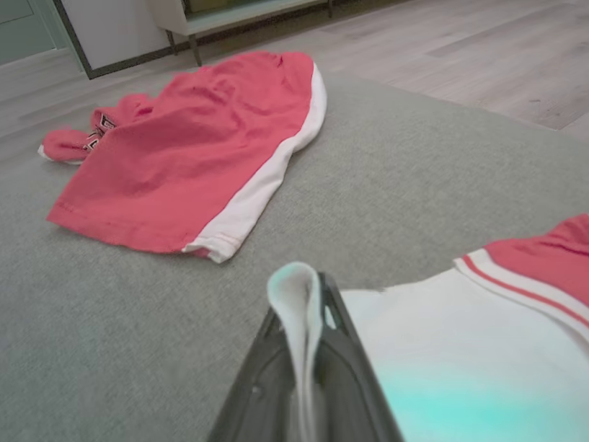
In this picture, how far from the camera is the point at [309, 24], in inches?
86.9 inches
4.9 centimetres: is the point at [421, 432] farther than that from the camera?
yes
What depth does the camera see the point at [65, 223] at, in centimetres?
24.8 centimetres
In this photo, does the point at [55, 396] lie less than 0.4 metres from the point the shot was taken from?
yes
